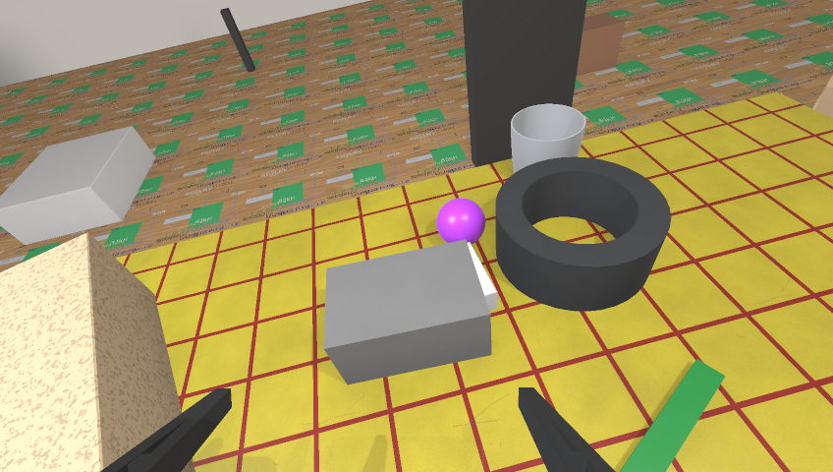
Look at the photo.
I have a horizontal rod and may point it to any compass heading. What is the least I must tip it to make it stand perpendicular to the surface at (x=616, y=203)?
Around 0 degrees
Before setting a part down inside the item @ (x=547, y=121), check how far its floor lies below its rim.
Around 5.1 cm
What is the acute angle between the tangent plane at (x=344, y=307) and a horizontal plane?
Around 0 degrees
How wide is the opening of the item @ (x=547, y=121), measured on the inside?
Around 5.9 cm
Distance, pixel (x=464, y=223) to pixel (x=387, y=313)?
Around 10.1 cm
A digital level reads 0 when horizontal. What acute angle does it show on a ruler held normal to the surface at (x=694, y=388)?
Around 90 degrees
